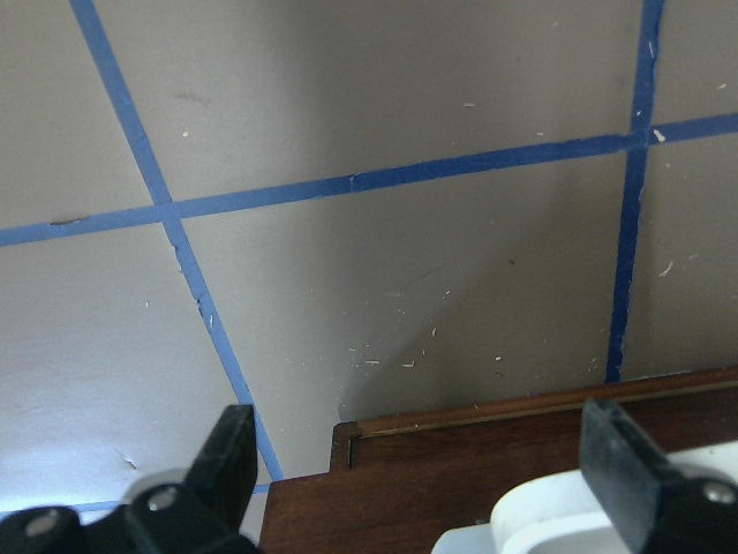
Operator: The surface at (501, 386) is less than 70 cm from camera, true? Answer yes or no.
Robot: yes
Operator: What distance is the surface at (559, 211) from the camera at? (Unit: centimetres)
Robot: 28.4 cm
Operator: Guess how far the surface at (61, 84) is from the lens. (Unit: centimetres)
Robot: 24.6 cm
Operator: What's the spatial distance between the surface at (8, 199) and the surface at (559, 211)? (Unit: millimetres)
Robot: 287 mm
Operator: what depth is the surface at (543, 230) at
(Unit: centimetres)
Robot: 29.0 cm
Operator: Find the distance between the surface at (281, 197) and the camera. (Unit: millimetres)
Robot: 278 mm
